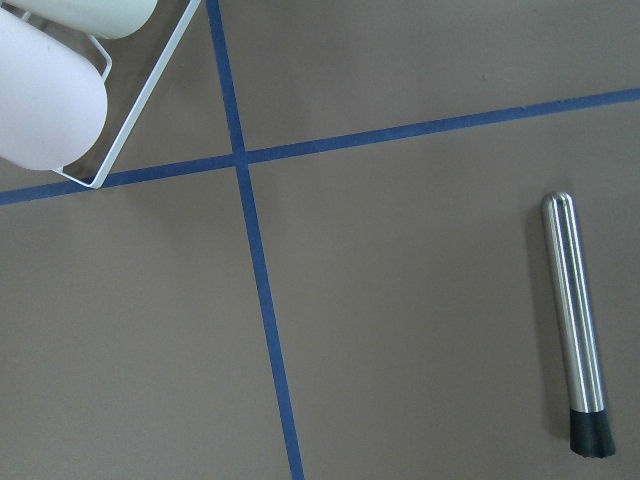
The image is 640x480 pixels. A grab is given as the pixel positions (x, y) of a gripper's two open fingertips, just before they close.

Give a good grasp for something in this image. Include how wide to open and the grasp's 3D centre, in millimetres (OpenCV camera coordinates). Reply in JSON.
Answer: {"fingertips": [[543, 325], [599, 317]], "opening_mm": 49, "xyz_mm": [207, 65, 383]}

